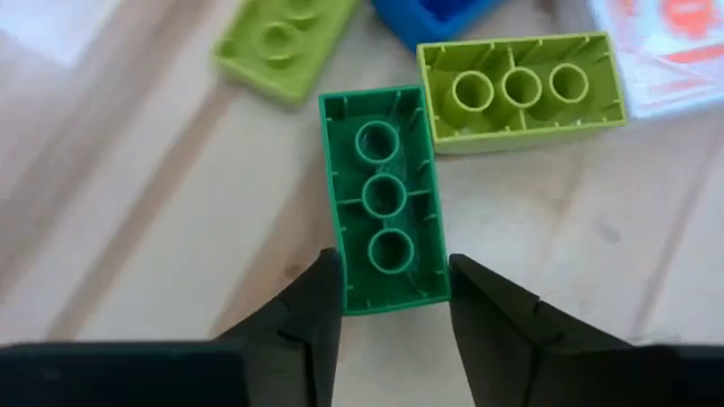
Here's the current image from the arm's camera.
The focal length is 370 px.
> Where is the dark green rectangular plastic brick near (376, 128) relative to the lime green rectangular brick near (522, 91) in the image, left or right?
left
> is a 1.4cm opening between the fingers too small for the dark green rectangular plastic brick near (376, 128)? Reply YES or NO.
YES
